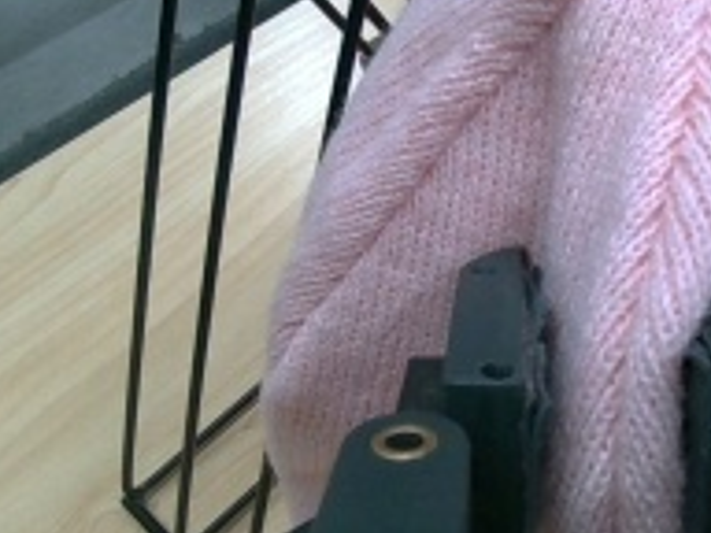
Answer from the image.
The depth at the spot at 1,379 is 0.335 metres.
The depth at the hat at 612,105 is 0.088 metres.
The depth at the spot at 461,149 is 0.105 metres.
The depth at the spot at 24,279 is 0.366 metres.
The depth at the spot at 127,446 is 0.281 metres.
The depth at the spot at 220,353 is 0.323 metres.
Between the spot at 424,253 and the spot at 364,471, the lens is nearest to the spot at 364,471.
The direct distance between the spot at 461,149 and the hat at 612,105 works out to 0.023 metres.
